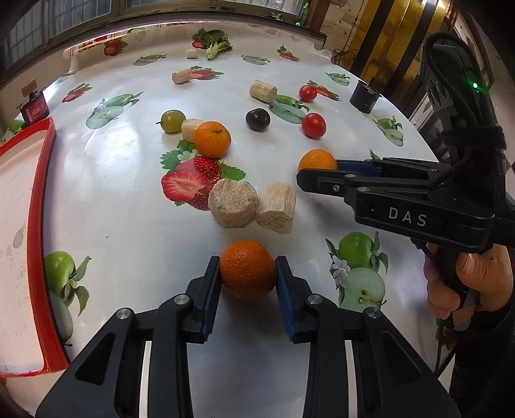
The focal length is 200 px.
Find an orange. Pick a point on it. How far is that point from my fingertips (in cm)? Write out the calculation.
Where the fingertips would meet: at (247, 262), depth ≈ 13.1 cm
Orange: at (248, 269), depth ≈ 9.9 cm
Forward = object depth − fingertip depth = 9.9 − 13.1 = -3.2 cm
Right of the fingertips ≈ 0.0 cm
Down from the fingertips ≈ -0.5 cm
Straight-line distance = √(forward² + right² + down²) = √((-3.2)² + 0.0² + (-0.5)²) = 3.2 cm
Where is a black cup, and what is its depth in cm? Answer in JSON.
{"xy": [363, 96], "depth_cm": 32.8}
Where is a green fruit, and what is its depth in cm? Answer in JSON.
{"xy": [173, 121], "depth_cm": 18.1}
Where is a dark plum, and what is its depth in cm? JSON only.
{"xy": [257, 119], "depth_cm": 20.6}
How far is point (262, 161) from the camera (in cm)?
19.6
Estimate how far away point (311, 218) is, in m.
0.171
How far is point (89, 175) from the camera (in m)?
0.149
